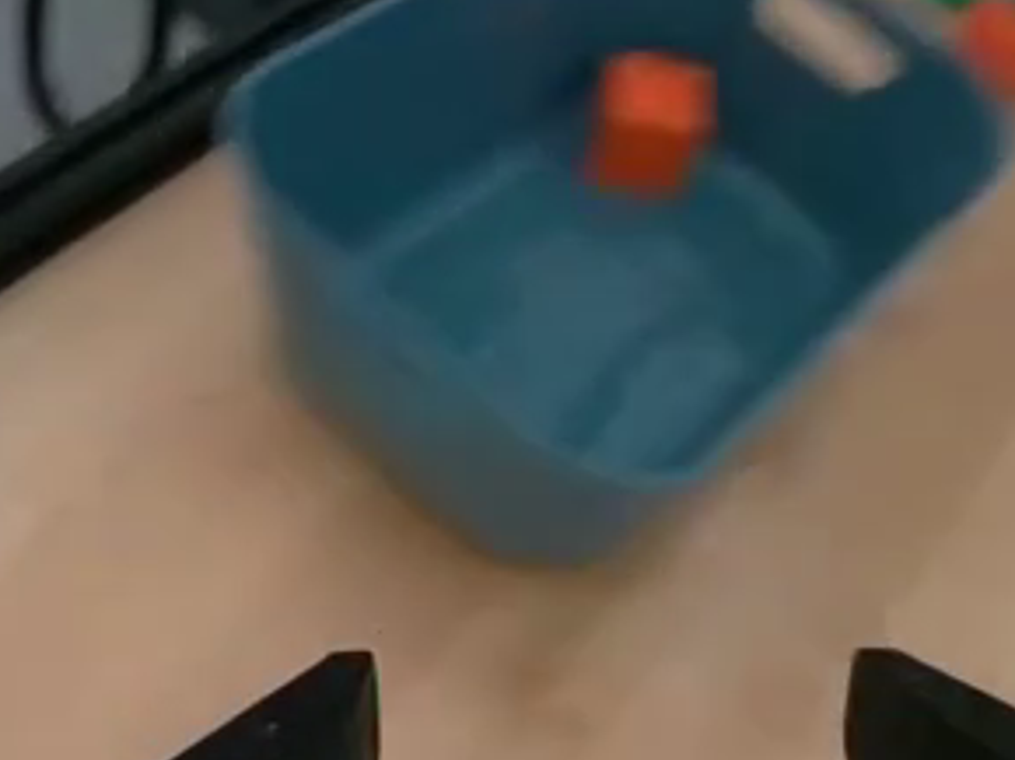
would the red block be more than 8.2 cm across
Yes or no?
No.
